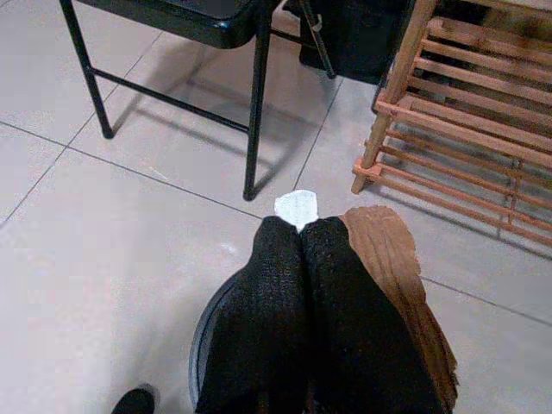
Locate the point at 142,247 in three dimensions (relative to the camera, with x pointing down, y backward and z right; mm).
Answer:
(95, -720, -276)

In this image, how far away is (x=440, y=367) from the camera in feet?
0.305

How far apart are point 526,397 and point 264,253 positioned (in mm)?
730

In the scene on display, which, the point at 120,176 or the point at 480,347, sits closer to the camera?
the point at 480,347

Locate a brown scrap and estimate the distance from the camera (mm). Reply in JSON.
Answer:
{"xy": [393, 259], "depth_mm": 122}

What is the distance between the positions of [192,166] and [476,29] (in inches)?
23.86

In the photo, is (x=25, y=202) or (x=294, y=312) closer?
(x=294, y=312)

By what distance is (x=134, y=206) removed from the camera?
76.4 cm

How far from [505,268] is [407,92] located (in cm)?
41.7

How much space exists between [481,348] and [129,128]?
89.0 cm

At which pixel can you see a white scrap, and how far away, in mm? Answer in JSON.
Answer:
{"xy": [296, 208], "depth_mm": 122}

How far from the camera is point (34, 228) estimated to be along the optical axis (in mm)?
750

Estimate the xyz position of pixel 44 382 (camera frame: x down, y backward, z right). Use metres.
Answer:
(0.319, -0.612, -0.410)

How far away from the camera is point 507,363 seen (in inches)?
23.78

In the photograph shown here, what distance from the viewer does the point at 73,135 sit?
862mm

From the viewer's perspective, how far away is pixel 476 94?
0.524 meters

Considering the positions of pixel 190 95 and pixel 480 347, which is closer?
pixel 480 347

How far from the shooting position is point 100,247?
723mm

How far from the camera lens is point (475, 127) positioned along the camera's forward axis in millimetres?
507
